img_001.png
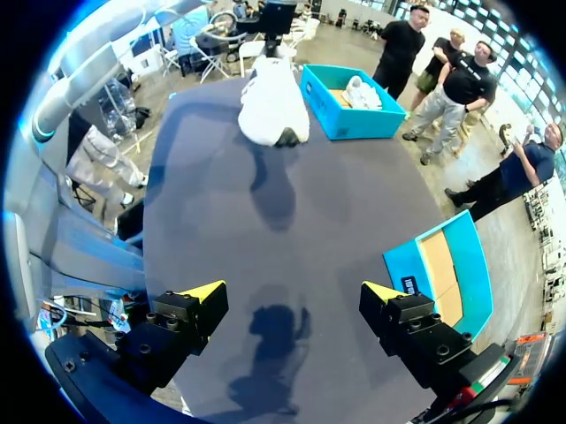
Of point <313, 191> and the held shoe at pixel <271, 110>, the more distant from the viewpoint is point <313, 191>.
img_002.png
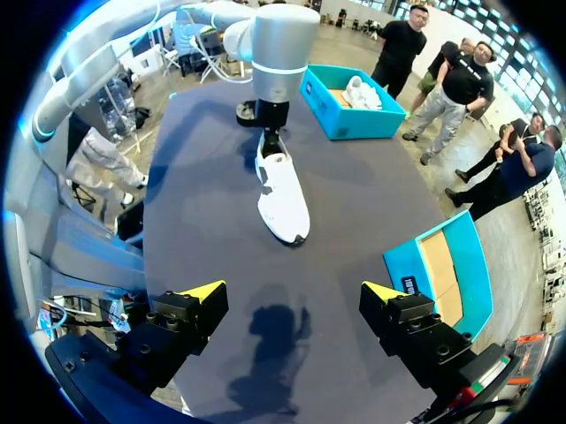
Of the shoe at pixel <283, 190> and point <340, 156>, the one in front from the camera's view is the shoe at pixel <283, 190>.
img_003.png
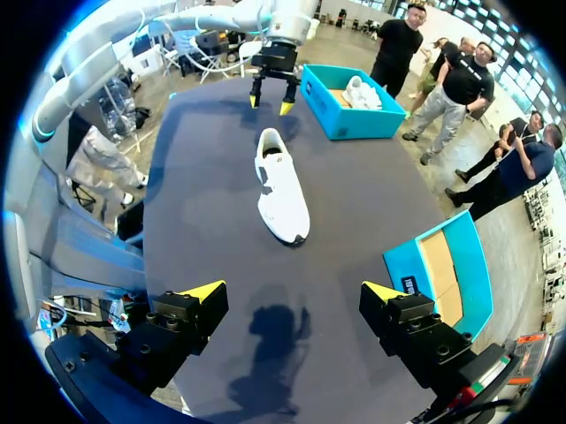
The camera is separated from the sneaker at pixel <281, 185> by 15.9in.
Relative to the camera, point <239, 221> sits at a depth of 18.0in.
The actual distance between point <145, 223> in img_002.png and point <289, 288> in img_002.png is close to 17.8in.
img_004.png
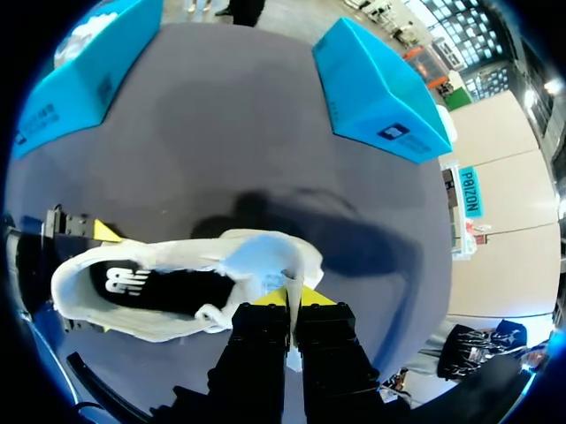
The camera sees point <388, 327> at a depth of 13.2in.
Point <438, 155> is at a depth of 15.7in.
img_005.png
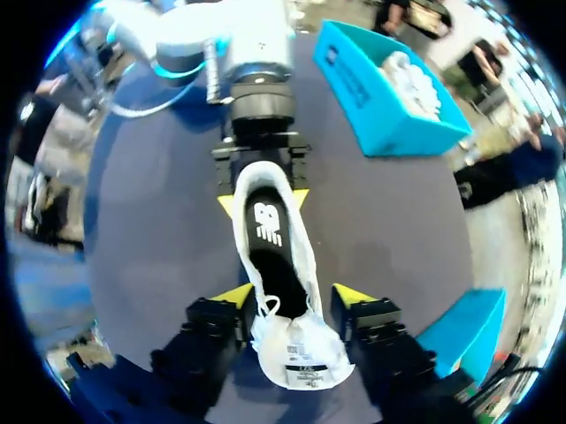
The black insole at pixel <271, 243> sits 9.3in from the camera.
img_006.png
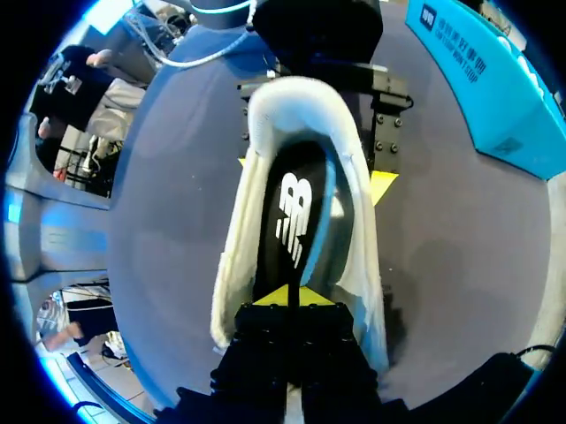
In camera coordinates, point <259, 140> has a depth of 3.4in.
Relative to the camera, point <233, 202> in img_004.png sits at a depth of 8.9in.
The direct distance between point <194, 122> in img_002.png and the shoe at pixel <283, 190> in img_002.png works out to 20.5in.
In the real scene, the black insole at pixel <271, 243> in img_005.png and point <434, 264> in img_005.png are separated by 14.3in, point to point.
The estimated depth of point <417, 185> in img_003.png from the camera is 22.6in.
